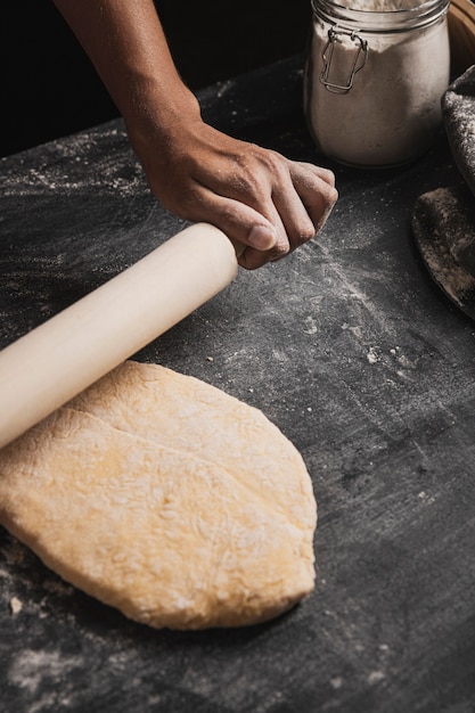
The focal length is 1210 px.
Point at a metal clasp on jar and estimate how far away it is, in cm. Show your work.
Pixel: (354, 64)
Endpoints: (335, 92), (350, 30)
Apparent size = √((350 - 335)² + (92 - 30)²) = 64 px
Physical size ≈ 4.6 cm
Distance from the camera = focal length × physical size / apparent size = 1210 × 4.6 / 64 = 87.0 cm
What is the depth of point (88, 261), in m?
0.853
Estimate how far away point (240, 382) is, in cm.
77.6
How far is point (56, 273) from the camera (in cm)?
84.3
